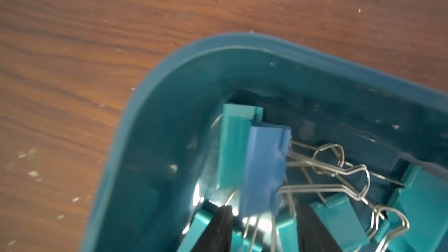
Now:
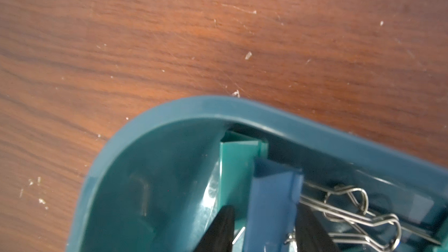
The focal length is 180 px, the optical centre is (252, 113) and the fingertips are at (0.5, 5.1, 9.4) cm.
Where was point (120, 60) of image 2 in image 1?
[128, 34]
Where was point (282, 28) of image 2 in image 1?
[280, 11]
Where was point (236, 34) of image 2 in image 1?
[240, 14]
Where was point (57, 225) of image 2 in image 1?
[51, 198]
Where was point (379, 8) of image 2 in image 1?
out of view
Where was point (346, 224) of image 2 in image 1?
[327, 176]
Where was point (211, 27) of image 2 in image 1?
[217, 8]
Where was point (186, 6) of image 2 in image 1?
out of view
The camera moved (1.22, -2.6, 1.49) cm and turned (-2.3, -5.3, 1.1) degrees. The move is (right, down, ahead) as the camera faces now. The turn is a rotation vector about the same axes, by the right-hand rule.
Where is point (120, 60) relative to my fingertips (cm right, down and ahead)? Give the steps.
In image 1: (128, 34)
Lens distortion: small, but non-square pixels can throw off triangulation
Estimated depth ≈ 13.5 cm
Right of the camera ≈ -10.0 cm
Down from the camera ≈ -3.7 cm
From the fingertips = (right, down, depth) - fingertips = (-10.0, -3.7, 13.5) - (0.5, 5.1, 9.4) = (-10.5, -8.8, 4.1) cm
Would closing now pinch that exact spot? no
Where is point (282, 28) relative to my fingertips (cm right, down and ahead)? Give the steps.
In image 1: (280, 11)
Lens distortion: small, but non-square pixels can throw off triangulation
Estimated depth ≈ 11.1 cm
Right of the camera ≈ 1.8 cm
Down from the camera ≈ -4.9 cm
From the fingertips = (right, down, depth) - fingertips = (1.8, -4.9, 11.1) - (0.5, 5.1, 9.4) = (1.3, -10.0, 1.7) cm
Would closing now pinch that exact spot? no
